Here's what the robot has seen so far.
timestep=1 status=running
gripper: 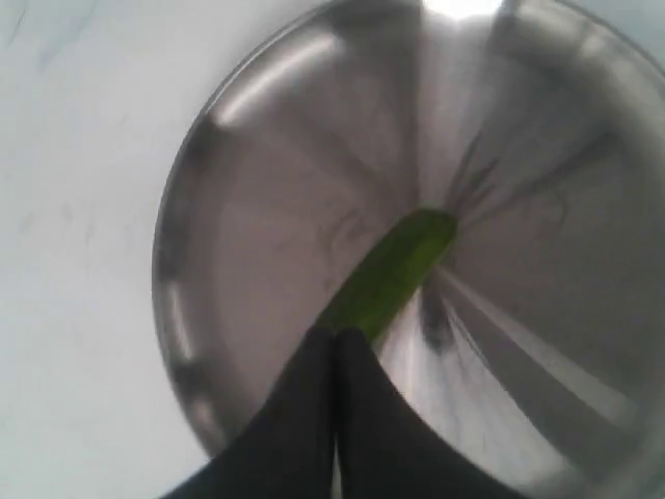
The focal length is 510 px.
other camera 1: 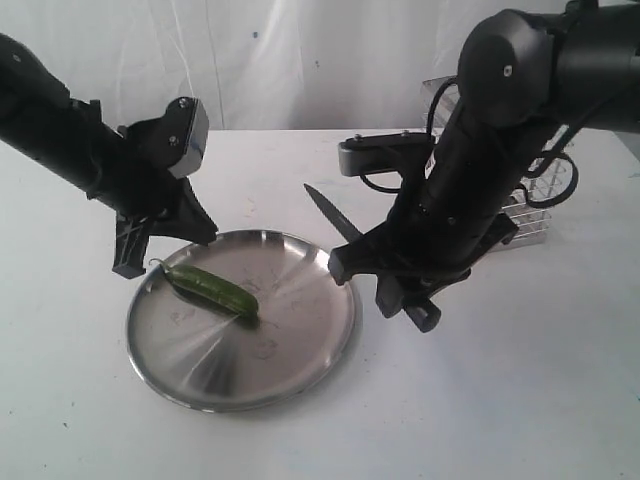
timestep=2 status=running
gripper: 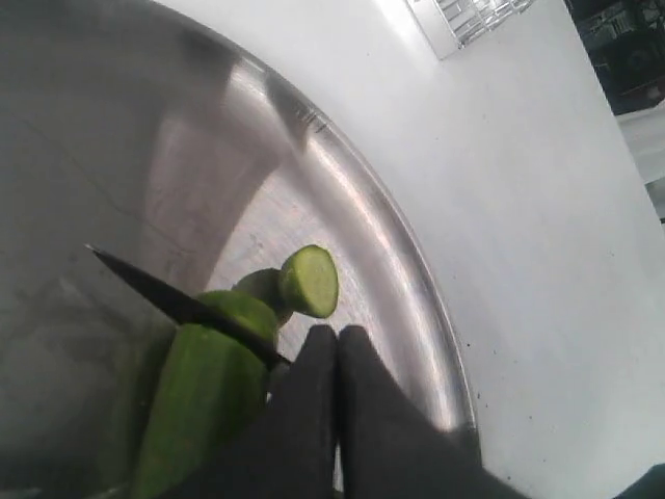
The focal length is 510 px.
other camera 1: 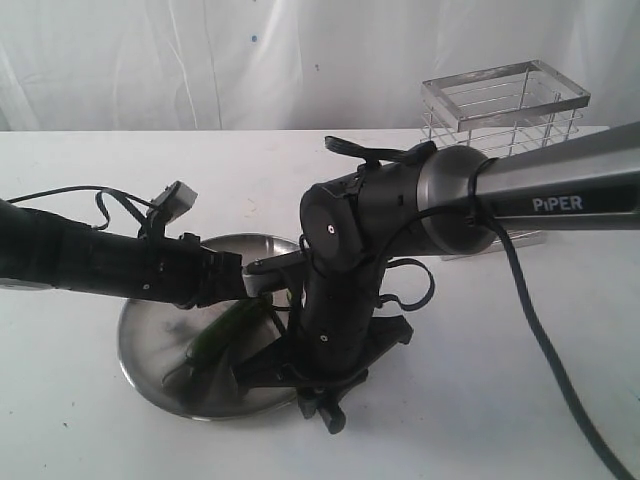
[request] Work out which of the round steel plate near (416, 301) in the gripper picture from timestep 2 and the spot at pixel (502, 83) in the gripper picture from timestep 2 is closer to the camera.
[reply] The round steel plate near (416, 301) in the gripper picture from timestep 2.
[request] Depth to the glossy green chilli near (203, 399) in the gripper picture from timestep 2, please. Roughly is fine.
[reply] 12 centimeters.
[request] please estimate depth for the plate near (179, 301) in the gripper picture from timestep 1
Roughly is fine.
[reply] 26 centimeters.
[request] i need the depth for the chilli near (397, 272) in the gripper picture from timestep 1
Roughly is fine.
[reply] 24 centimeters.
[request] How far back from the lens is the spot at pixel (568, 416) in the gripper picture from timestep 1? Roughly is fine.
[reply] 23 centimeters.
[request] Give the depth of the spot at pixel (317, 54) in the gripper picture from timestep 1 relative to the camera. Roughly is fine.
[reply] 27 centimeters.
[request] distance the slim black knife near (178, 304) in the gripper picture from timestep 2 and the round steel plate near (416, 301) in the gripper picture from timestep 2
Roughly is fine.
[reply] 11 centimeters.
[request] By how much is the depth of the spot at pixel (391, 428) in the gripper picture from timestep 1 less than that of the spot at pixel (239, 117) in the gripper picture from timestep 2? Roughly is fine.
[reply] 10 centimeters.
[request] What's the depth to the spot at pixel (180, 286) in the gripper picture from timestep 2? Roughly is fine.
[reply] 15 centimeters.
